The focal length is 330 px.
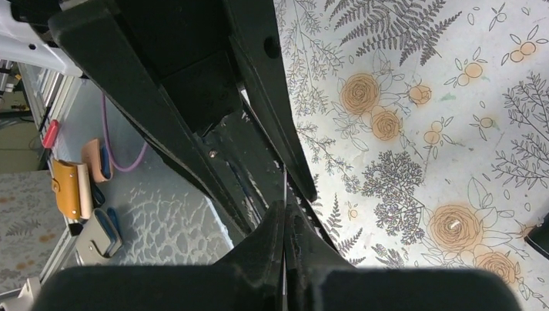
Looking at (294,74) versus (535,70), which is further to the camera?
(294,74)

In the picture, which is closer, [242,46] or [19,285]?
[242,46]

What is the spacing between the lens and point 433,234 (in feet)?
0.908

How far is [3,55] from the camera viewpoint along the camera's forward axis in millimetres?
332

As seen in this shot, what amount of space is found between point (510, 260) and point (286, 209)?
0.711 ft

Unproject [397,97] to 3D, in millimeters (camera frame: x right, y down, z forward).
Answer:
(111, -52, 297)

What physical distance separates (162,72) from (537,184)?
0.261m

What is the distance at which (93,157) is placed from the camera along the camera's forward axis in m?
0.633

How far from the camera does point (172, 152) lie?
0.151 metres

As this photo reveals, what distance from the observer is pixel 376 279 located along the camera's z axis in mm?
32

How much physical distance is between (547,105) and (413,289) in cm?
27.3

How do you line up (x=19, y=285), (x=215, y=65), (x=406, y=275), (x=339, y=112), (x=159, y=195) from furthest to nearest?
(x=19, y=285)
(x=159, y=195)
(x=339, y=112)
(x=215, y=65)
(x=406, y=275)

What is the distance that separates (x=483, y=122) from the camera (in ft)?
0.832

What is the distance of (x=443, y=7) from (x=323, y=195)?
7.94 inches

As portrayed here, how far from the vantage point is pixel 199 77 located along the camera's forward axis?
173 millimetres

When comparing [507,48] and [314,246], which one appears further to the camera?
[507,48]

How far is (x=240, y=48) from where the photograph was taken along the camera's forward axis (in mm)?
150

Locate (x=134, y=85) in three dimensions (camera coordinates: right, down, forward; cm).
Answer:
(-5.6, -2.8, 13.7)

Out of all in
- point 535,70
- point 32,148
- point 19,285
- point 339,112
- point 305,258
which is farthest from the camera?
point 32,148

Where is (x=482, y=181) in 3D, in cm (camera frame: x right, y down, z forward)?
(16.4, 2.0, 25.4)

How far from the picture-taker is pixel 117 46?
12.8 centimetres

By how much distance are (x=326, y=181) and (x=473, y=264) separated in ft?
0.491

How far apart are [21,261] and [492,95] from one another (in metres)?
2.203
